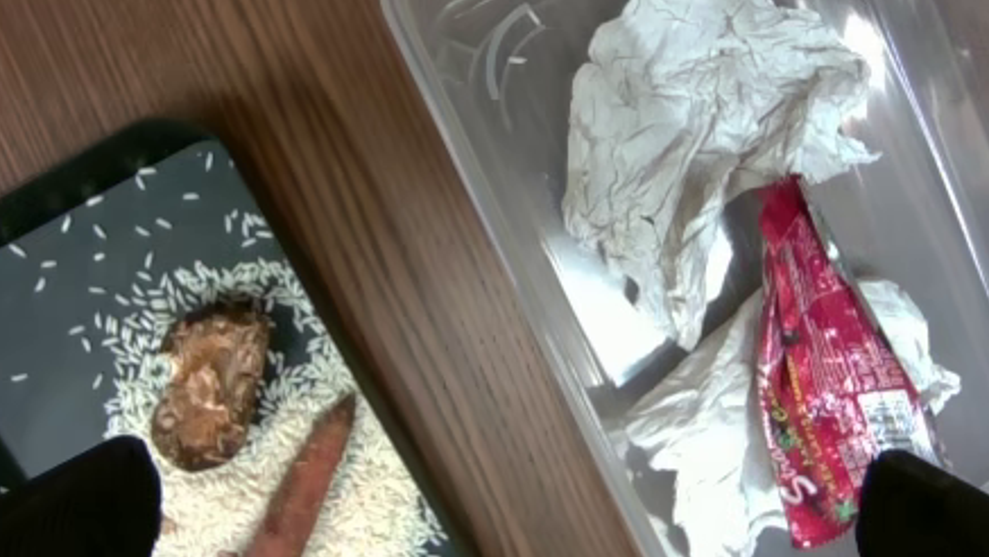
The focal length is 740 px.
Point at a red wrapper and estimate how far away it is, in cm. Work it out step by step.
Location: (833, 386)
Opposite edges: (759, 373), (885, 342)
Size in pixels = √((885 − 759)² + (373 − 342)²) = 130 px
Real size ≈ 4.7 cm
Distance from the camera = focal length × real size ÷ size in pixels = 740 × 4.7 ÷ 130 = 26.8 cm
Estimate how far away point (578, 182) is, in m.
0.285
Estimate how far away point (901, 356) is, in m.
0.277
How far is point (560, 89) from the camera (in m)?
0.293
